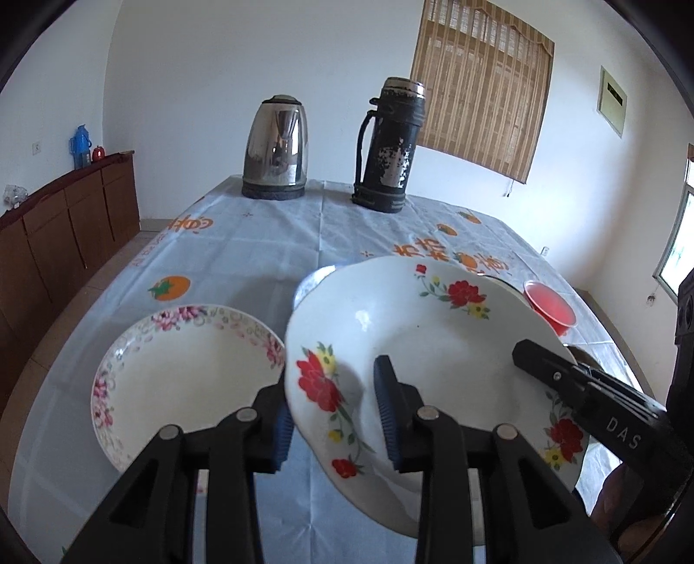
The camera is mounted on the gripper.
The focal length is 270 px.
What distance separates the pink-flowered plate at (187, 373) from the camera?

It's about 200 millimeters away.

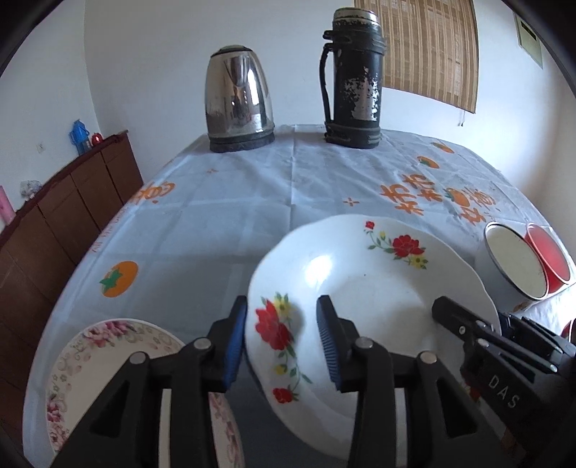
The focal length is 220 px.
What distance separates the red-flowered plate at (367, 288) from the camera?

It's about 161 millimeters away.

